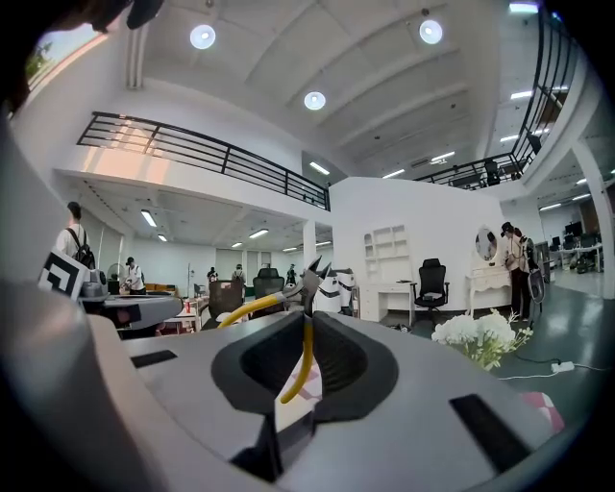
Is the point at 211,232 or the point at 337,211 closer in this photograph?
the point at 337,211

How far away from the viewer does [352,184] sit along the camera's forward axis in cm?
369.6

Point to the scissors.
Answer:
(257,306)

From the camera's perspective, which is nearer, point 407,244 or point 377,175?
point 407,244

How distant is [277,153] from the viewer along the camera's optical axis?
3.595m

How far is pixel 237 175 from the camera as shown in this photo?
2.757 m

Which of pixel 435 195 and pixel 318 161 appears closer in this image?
pixel 435 195

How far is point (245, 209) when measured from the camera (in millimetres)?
3028

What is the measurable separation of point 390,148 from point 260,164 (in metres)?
5.286

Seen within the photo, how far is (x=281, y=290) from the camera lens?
7.286 feet

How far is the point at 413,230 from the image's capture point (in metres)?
2.538

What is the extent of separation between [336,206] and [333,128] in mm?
3212

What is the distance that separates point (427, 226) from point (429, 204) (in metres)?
0.453

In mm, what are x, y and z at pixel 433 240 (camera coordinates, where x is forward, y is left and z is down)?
(2259, -2355, -5)

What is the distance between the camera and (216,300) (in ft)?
5.737

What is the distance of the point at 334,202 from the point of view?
4090 millimetres

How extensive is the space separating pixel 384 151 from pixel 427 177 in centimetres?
259.3

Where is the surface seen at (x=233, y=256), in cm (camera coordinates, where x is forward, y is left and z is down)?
(648.0, 360.2, 71.9)
